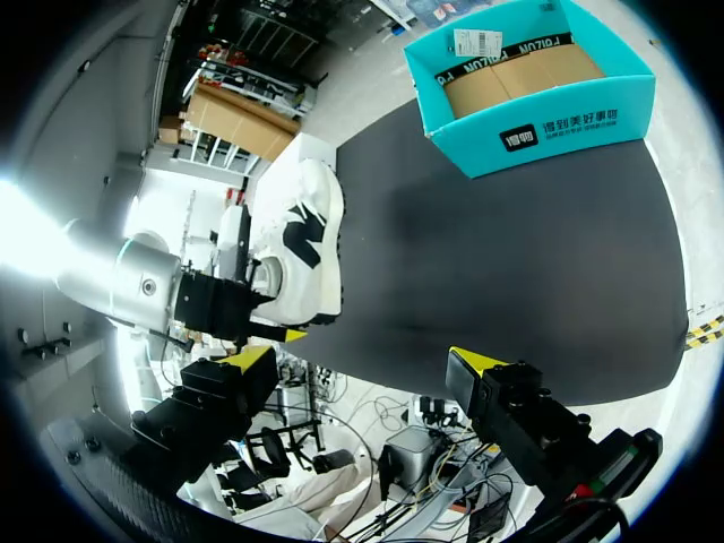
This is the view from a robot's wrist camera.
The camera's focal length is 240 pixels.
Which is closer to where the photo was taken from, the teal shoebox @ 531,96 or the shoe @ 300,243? the teal shoebox
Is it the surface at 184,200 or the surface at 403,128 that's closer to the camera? the surface at 403,128
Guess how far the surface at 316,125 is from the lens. around 8.8 feet
